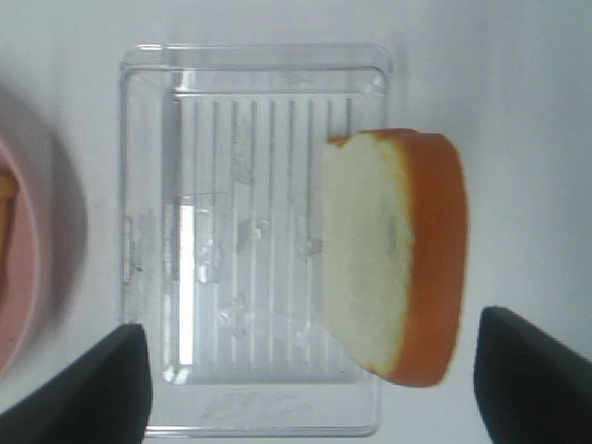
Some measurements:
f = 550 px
**Question:** For my depth test, please say which of the spot at <154, 143> and the spot at <350, 232> is the farther object.
**Answer:** the spot at <154, 143>

**Question:** For my depth test, please say which of the spot at <187, 258> and the spot at <535, 440> is the farther object.
**Answer:** the spot at <187, 258>

**Question:** Please compute the straight-line distance between the spot at <437, 10> and the spot at <187, 258>.
**Answer:** 20.3 centimetres

**Question:** How far from the camera would you say the spot at <444, 57> is?
**Answer:** 31.2 centimetres

